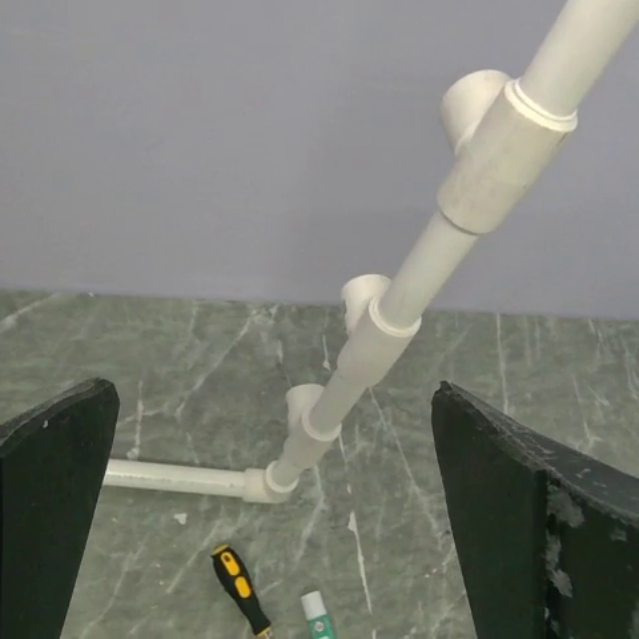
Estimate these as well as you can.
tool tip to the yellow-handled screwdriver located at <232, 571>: 0.434 meters.
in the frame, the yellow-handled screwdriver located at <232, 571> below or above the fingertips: Below.
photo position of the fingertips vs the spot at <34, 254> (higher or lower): Lower.
